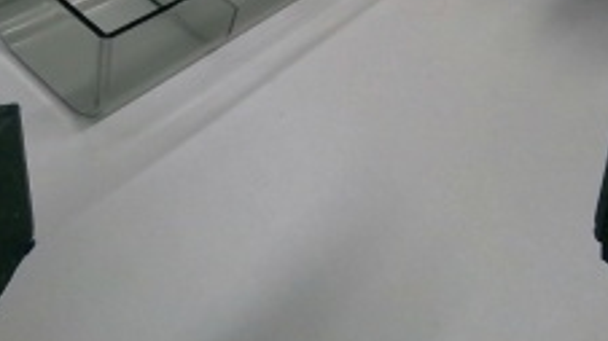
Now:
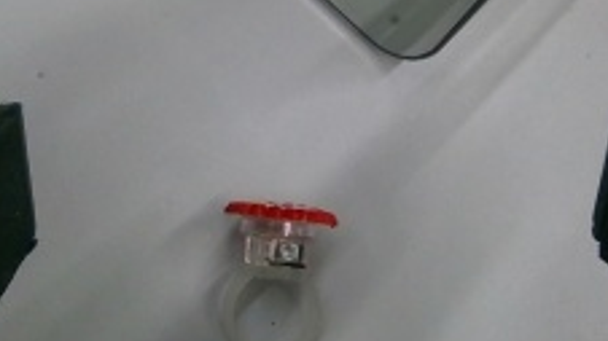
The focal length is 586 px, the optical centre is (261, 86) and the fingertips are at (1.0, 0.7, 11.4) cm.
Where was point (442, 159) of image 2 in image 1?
[114, 199]
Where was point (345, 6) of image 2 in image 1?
[49, 78]
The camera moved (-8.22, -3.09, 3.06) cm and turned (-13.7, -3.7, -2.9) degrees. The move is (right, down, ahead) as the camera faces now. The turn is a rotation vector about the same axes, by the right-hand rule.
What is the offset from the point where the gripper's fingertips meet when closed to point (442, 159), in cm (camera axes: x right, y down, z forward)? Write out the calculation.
Same point in image 1: (114, 199)
Lens distortion: small
Corrected for the turn = (114, 199) rotated by (13.7, 3.7, 2.9) degrees = (154, 51)
Parallax in x = 154 - 442 = -288 px
Pixels from centre = 154 - 261 = -107 px
Depth = (focal length * move right - pixels from centre * move ahead) / parallax = (586 * (-8.22) - (-107) * 3.06) / (-288) = (-4816.92 - (-327.42)) / (-288) = -4489.5 / (-288) = 15.6 cm
Right of the camera = (x - centre x) * depth / focal length = (442 - 261) * 15.6 / 586 = 4.8 cm
Down from the camera = (y - centre y) * depth / focal length = (159 - 86) * 15.6 / 586 = 1.9 cm
Offset = (right, down, depth) - fingertips = (4.8, 1.9, 15.6) - (1.0, 0.7, 11.4) = (3.8, 1.2, 4.2) cm
If I closed now, would that point be between the fingertips? no
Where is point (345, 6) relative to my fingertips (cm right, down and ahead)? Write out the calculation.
Same point in image 1: (49, 78)
Lens distortion: small
Corrected for the turn = (49, 78) rotated by (13.7, 3.7, 2.9) degrees = (89, -74)
Parallax in x = 89 - 345 = -256 px
Pixels from centre = 89 - 261 = -172 px
Depth = (focal length * move right - pixels from centre * move ahead) / parallax = (586 * (-8.22) - (-172) * 3.06) / (-256) = (-4816.92 - (-526.32)) / (-256) = -4290.6 / (-256) = 16.8 cm
Right of the camera = (x - centre x) * depth / focal length = (345 - 261) * 16.8 / 586 = 2.4 cm
Down from the camera = (y - centre y) * depth / focal length = (6 - 86) * 16.8 / 586 = -2.3 cm
Offset = (right, down, depth) - fingertips = (2.4, -2.3, 16.8) - (1.0, 0.7, 11.4) = (1.4, -3.0, 5.4) cm
If I closed now, would that point be between the fingertips? no
